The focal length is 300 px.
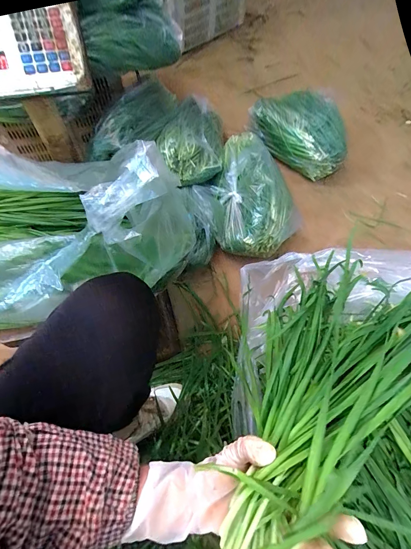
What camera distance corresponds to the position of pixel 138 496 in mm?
288

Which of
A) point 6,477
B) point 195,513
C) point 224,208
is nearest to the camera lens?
point 6,477

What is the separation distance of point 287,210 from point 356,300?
1.590ft

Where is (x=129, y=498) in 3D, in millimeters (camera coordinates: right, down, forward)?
(-71, 208, 280)

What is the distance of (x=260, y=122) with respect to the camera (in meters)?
1.215

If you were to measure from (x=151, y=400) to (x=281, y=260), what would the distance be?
1.309ft

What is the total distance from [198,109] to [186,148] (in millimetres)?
388

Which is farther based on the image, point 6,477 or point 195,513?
point 195,513

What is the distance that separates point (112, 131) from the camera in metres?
1.054

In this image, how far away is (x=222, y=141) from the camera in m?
1.285

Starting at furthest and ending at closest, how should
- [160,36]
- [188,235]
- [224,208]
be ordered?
[160,36] → [224,208] → [188,235]

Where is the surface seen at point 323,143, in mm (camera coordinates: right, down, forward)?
(401, -443, 1020)

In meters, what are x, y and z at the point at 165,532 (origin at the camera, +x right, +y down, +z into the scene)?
(-0.039, 0.246, 0.287)

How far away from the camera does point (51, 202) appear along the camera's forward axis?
0.572 meters

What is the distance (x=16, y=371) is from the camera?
0.340 metres

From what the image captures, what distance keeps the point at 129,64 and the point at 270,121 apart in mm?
560

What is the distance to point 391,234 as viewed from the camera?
0.991m

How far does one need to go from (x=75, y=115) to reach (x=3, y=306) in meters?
1.084

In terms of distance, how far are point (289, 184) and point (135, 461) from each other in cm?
109.4

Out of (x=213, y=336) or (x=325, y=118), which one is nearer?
(x=213, y=336)

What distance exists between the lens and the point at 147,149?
0.905 feet

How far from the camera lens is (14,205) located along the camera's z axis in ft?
1.849

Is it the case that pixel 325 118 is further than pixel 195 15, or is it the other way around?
pixel 195 15
